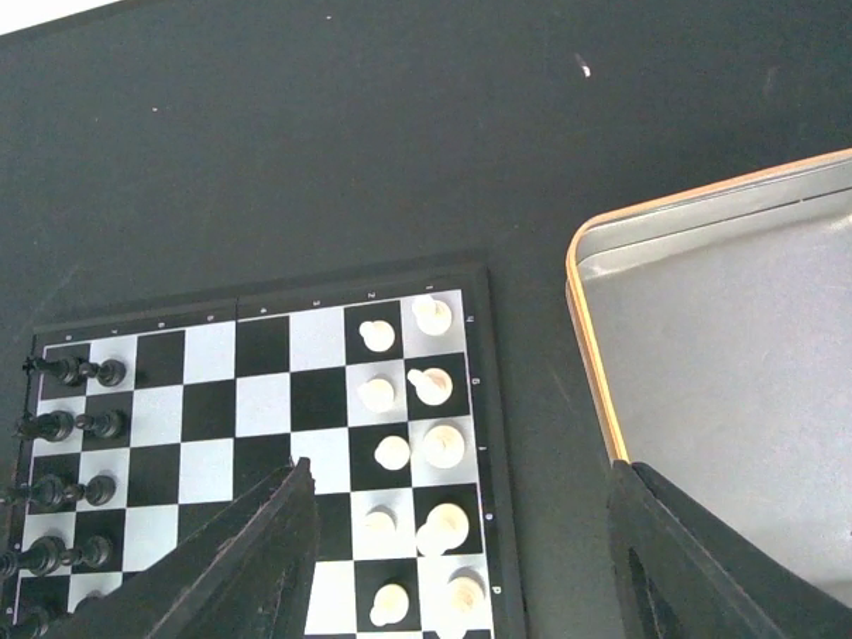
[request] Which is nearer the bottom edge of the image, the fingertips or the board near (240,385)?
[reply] the fingertips
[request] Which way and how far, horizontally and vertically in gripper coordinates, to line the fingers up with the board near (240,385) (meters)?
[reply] left: 0.117, then down: 0.099
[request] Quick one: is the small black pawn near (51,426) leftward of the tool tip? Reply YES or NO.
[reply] YES
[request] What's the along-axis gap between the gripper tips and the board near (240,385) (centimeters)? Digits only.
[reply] 17.4
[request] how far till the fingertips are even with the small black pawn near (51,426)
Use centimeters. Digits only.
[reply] 16.6
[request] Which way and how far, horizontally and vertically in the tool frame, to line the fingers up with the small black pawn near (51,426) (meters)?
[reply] left: 0.224, then down: 0.122
